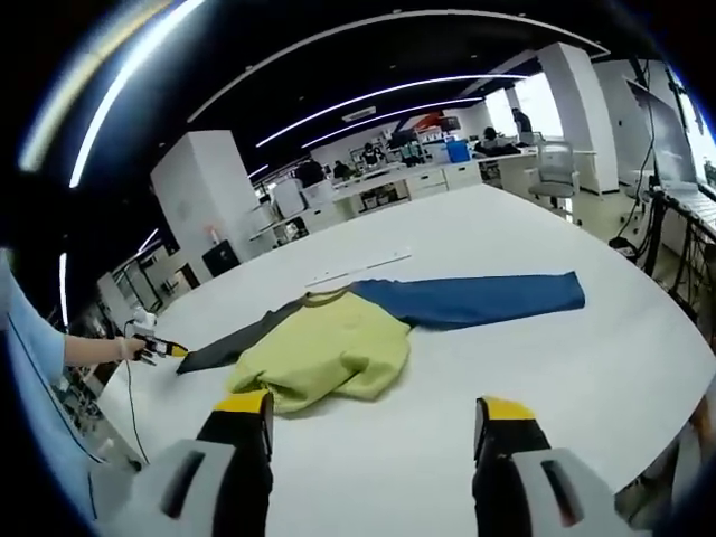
The distance from the camera to the spot at (x=260, y=449) is 0.07 m.
The distance from the camera to the table near (x=537, y=369) is 0.21 m.
The distance from the camera to the spot at (x=192, y=163) is 1.96 m.
The distance from the camera to the spot at (x=332, y=143) is 5.45 m.
The distance from the camera to the spot at (x=441, y=101) is 4.78 m.
The distance from the camera to the spot at (x=239, y=214) is 2.63 m.
